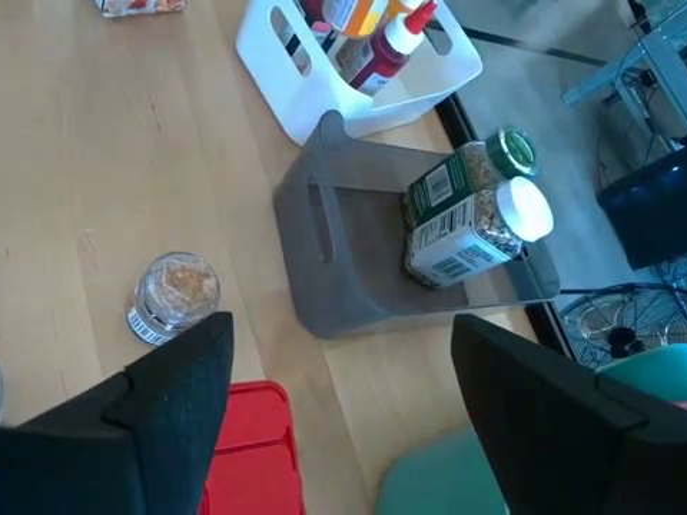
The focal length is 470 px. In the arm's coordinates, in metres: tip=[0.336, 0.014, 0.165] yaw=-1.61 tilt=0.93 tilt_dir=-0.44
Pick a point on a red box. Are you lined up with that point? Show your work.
Red box: pixel (246, 438)
Spot straight below the gripper: (169, 422)
Gap right in the image ≈ 0.016 m
Gap up in the image ≈ -0.013 m
Image right, in the arm's axes = (cos(yaw), sin(yaw)) = (cos(-1.61), sin(-1.61)) = (-0.039, -0.999)
Image up, in the arm's axes = (-sin(yaw), cos(yaw)) = (0.999, -0.039)
Move = gap right · image right + gap up · image up = 0.016 · (-0.039, -0.999) + (-0.013) · (0.999, -0.039) = (-0.014, -0.015) m
Goal = tip + move = (0.336, 0.014) + (-0.014, -0.015) = (0.322, -0.001) m
Length of the move = √((-0.014)² + (-0.015)²) = 0.021 m
Lined up (within 0.02 m)? 0.021 ≥ 0.02, so no
